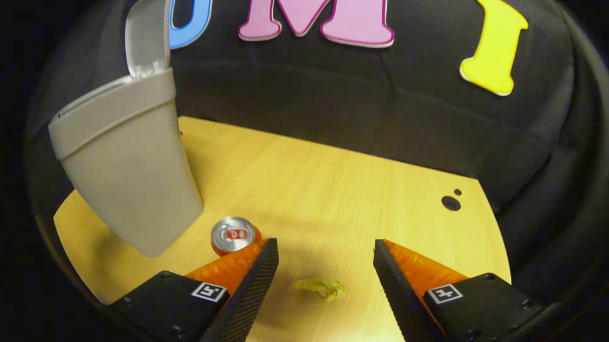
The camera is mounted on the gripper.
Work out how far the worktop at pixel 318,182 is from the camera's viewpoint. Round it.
approximately 18 inches
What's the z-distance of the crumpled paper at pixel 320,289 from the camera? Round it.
approximately 10 inches
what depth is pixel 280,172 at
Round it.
approximately 19 inches
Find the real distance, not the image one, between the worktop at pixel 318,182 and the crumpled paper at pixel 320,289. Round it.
approximately 10 inches
